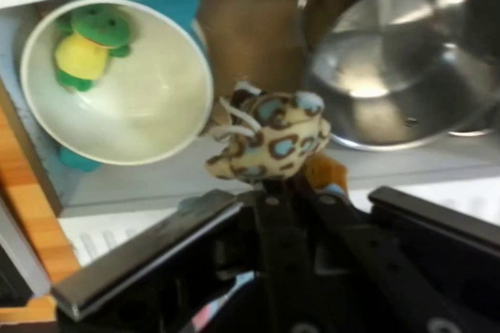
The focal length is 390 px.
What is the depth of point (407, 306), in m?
0.074
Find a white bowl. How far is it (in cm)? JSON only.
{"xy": [151, 91], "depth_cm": 28.6}
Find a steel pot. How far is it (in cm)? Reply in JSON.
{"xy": [413, 59], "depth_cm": 28.4}
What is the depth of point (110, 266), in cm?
9.5
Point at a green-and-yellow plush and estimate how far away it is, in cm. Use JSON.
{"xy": [84, 54], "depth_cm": 26.3}
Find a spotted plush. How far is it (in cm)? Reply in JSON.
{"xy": [273, 144], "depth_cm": 15.0}
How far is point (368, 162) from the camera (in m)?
0.279
